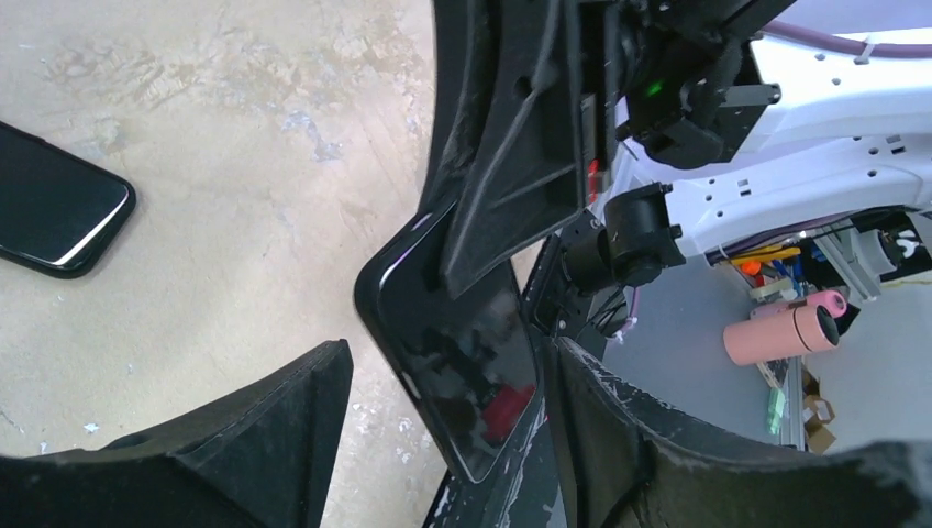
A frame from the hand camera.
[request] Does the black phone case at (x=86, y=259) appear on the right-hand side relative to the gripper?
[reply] No.
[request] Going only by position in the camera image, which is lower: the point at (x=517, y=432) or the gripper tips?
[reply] The point at (x=517, y=432).
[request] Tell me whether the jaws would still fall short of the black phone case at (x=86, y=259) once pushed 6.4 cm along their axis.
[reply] Yes.
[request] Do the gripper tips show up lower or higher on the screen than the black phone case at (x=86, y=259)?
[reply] Lower.
